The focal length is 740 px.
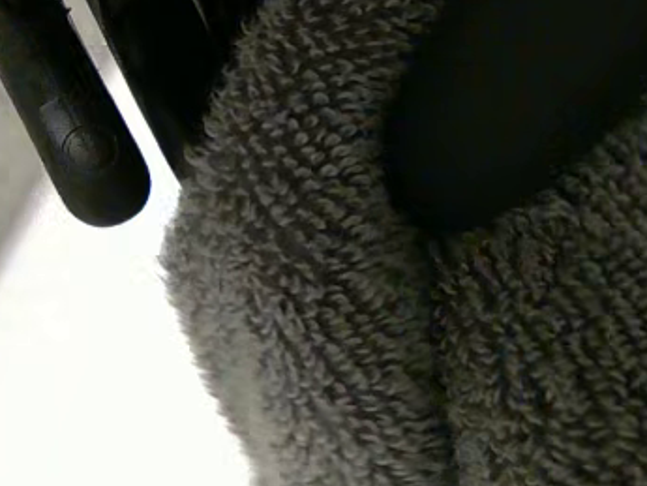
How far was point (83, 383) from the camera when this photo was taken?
0.41m

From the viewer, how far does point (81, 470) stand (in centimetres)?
36.8

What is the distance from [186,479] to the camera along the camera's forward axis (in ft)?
1.02

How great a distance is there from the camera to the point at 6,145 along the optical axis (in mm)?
637

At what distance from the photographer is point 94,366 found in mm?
413

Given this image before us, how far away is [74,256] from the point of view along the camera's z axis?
20.35 inches

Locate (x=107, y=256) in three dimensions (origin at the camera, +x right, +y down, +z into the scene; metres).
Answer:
(-0.140, 0.008, 0.477)

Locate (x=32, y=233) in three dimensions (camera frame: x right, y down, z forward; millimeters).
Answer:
(-241, -8, 604)

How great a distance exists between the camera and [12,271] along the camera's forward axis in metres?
0.59

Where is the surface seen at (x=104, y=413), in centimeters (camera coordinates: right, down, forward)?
(-11.2, 8.7, 37.9)

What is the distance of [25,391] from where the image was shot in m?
0.46

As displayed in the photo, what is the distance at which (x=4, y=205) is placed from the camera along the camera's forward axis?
632 millimetres
